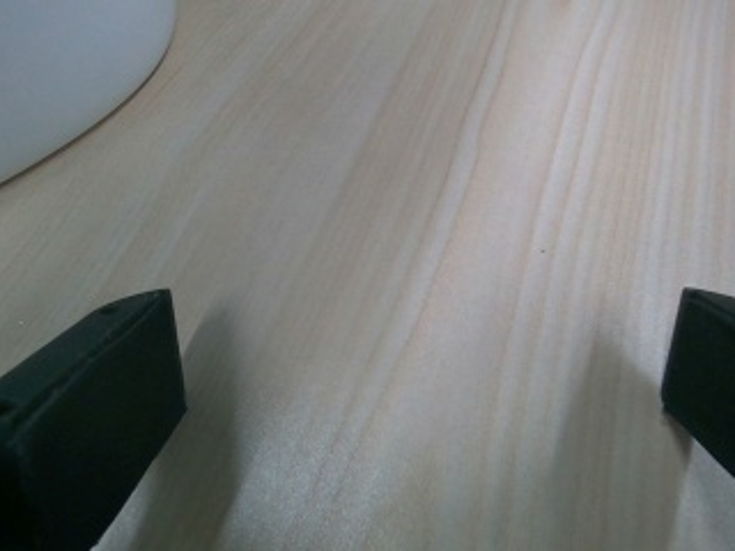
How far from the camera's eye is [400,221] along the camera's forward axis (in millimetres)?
116

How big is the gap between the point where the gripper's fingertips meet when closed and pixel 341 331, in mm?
19

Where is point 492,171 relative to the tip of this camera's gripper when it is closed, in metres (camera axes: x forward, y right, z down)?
(0.010, 0.020, -0.033)

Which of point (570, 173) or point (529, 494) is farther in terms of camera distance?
point (570, 173)

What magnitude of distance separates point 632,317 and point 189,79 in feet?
0.416

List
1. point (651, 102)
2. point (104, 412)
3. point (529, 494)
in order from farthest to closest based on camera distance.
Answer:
1. point (651, 102)
2. point (529, 494)
3. point (104, 412)

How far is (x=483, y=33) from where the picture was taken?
0.482 feet

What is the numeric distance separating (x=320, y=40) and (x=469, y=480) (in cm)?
12.4

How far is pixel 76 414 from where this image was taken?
61 mm

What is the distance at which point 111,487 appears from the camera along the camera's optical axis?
0.067 m

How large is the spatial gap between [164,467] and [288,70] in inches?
4.15

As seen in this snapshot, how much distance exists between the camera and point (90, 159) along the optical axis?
0.124 meters

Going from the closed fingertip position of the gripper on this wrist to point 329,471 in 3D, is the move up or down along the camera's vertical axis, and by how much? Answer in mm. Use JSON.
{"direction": "down", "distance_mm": 28}

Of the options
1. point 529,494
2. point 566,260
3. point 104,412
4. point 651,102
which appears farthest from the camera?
point 651,102

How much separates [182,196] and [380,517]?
3.27 inches

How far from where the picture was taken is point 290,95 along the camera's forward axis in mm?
134

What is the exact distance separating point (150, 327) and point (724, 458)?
0.086 meters

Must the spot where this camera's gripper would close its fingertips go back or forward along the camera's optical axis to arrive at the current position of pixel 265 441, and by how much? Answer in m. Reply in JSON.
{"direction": "back", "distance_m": 0.020}

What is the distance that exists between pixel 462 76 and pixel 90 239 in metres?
0.104

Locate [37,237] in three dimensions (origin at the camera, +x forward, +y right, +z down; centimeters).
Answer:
(11.3, -7.5, -0.9)

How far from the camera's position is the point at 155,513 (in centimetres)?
8.7

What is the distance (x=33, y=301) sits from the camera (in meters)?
0.106

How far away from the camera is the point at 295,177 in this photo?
0.399ft

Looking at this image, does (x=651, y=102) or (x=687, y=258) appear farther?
(x=651, y=102)

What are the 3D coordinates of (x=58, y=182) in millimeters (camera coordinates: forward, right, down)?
(120, -75, -22)

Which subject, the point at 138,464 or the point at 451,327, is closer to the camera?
the point at 138,464

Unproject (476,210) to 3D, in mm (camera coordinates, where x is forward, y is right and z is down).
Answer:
(117, 26, -15)
